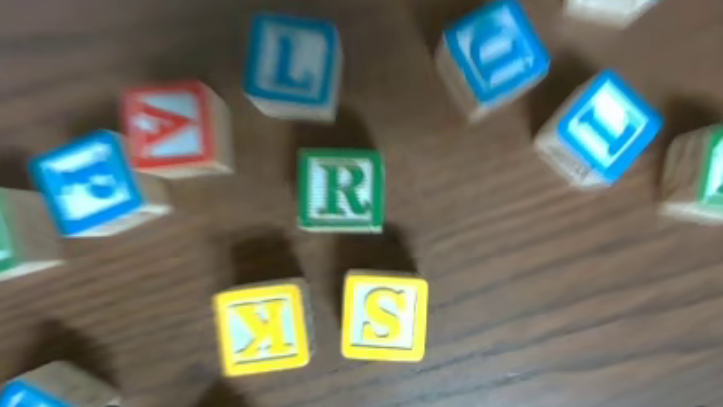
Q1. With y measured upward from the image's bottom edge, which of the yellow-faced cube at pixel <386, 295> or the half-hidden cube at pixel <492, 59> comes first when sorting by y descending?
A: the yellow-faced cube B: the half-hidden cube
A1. B

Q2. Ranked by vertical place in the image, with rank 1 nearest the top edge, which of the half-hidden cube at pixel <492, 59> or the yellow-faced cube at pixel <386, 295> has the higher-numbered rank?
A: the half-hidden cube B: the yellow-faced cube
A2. B

